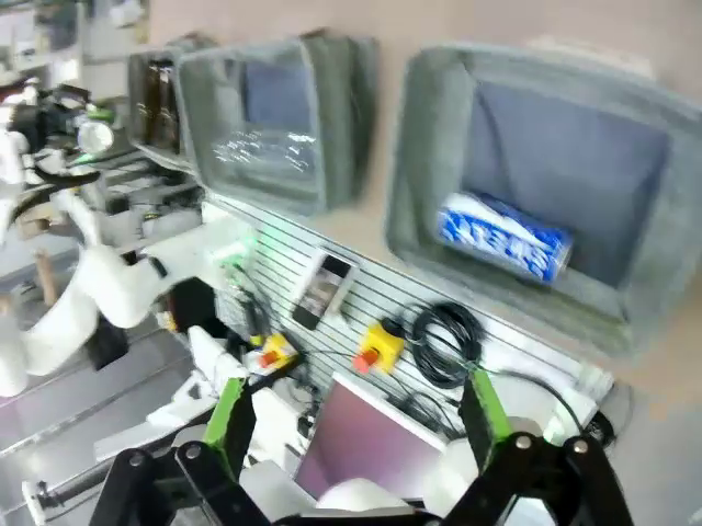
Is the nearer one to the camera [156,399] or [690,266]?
[690,266]

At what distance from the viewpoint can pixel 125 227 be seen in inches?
87.11

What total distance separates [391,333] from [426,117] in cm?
43.4

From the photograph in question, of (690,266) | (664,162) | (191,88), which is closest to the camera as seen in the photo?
(690,266)

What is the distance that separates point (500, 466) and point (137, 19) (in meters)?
3.23

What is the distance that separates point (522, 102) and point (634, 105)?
11.0cm

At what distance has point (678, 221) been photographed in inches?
10.22

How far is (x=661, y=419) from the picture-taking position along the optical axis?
3.488 ft

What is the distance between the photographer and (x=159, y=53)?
64.8 cm

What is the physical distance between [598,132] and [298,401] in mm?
870

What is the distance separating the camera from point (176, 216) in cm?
242.3

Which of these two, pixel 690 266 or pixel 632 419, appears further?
pixel 632 419

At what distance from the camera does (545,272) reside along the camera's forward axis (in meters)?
0.33

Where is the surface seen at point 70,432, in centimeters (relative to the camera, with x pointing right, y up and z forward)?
(-253.3, -146.3, 271.7)

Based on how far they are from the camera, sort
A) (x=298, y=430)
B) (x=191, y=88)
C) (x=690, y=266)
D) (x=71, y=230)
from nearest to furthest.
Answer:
(x=690, y=266), (x=191, y=88), (x=298, y=430), (x=71, y=230)

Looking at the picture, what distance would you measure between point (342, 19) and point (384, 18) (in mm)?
65

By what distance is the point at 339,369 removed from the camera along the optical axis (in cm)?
90.0

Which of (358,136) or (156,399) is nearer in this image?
(358,136)

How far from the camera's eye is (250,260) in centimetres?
99.4

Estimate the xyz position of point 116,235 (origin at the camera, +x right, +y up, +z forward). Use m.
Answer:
(-1.482, 0.224, 2.193)

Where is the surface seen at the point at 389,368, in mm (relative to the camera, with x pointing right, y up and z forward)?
(72, -184, 721)

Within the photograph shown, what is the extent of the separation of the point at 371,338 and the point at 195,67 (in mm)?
550

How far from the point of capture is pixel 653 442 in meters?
1.10
